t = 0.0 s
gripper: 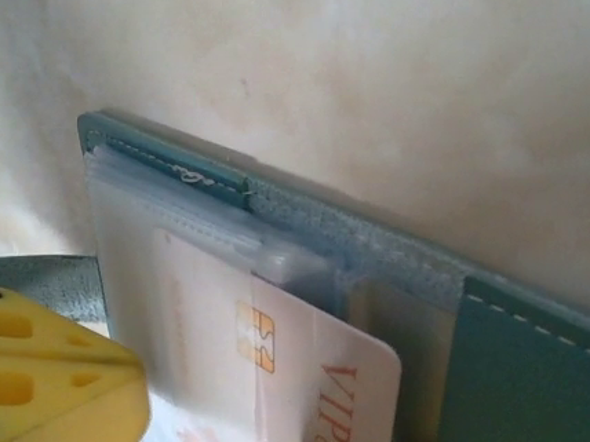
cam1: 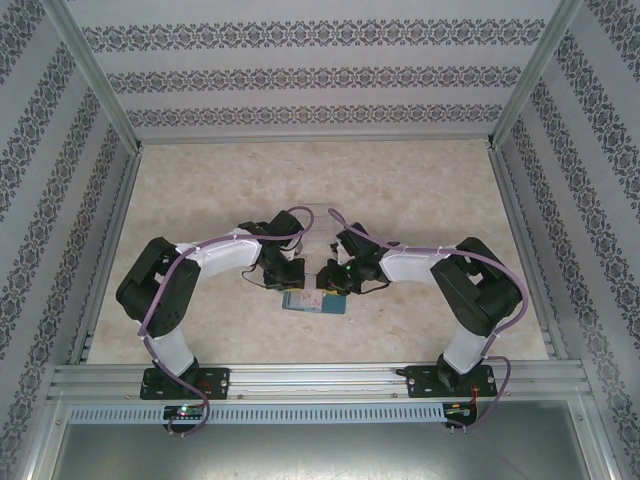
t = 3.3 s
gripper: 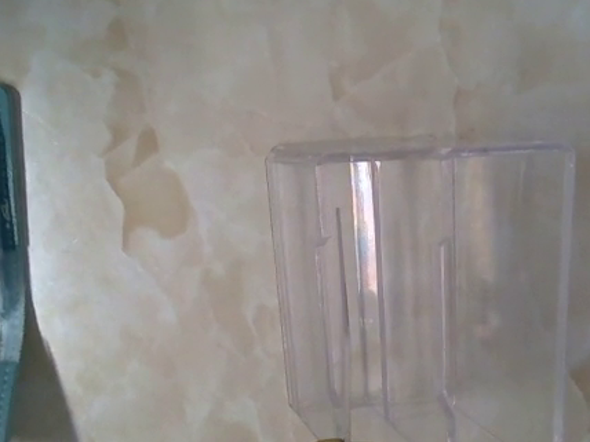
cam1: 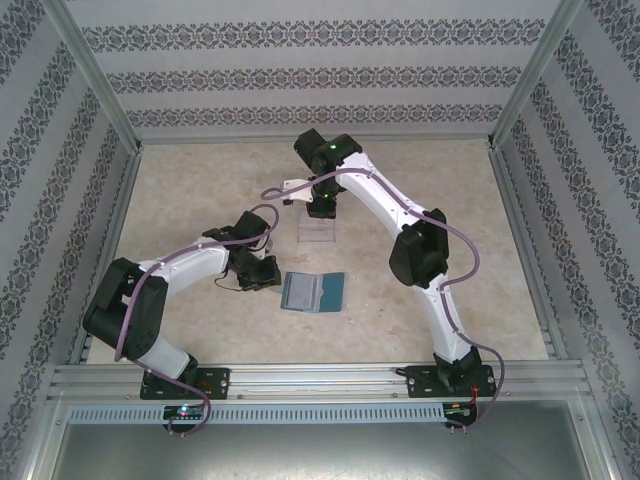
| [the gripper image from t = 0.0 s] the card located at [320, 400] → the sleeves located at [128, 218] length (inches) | 2.2 |
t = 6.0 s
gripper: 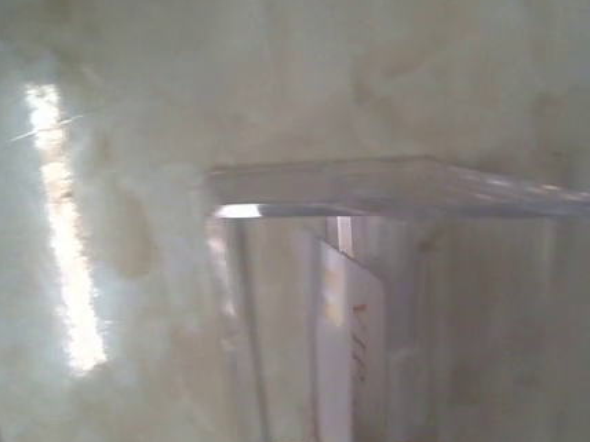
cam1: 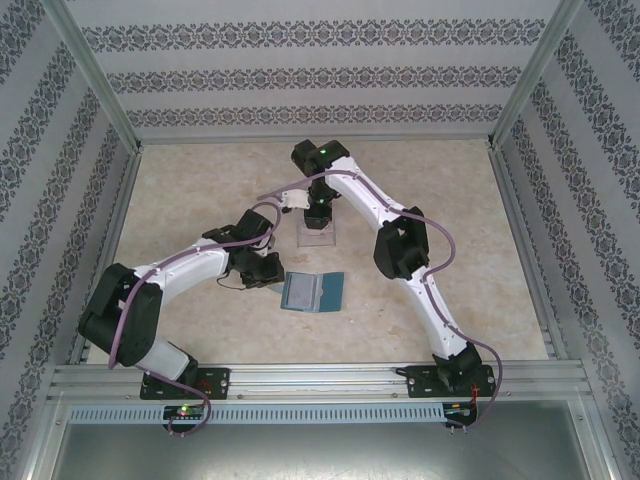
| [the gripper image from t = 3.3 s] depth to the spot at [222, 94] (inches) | 7.7 |
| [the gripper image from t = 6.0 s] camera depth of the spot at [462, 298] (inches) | 5.5 |
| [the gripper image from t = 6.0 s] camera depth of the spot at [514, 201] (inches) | 5.3 |
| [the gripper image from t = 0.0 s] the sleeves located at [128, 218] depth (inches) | 4.5 |
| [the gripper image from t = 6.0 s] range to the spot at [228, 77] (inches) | 5.5 |
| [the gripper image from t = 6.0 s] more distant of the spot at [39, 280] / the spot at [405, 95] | spot at [39, 280] |
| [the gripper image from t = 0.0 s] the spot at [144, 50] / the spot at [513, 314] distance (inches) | 3.3 |
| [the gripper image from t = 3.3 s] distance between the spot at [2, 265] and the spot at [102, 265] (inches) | 1.3 |
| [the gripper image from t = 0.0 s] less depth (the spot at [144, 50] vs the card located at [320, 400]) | card located at [320, 400] |
